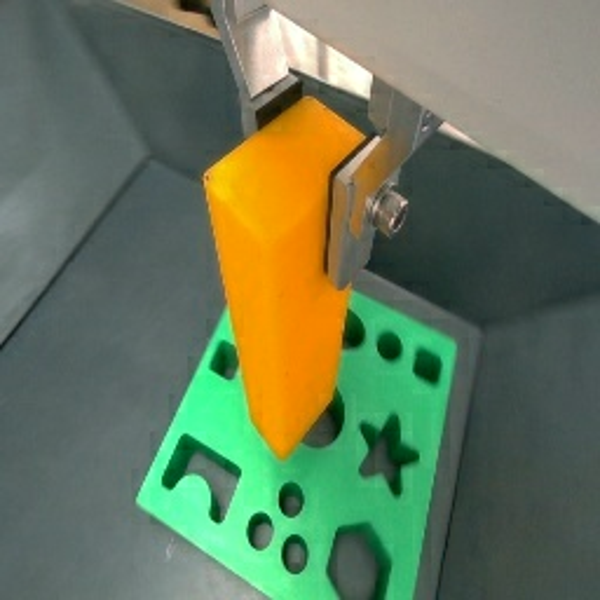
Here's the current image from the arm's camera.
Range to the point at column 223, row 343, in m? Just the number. 0.373
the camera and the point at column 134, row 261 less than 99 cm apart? Yes
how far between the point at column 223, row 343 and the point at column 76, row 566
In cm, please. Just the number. 20.2
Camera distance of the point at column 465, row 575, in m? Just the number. 0.314
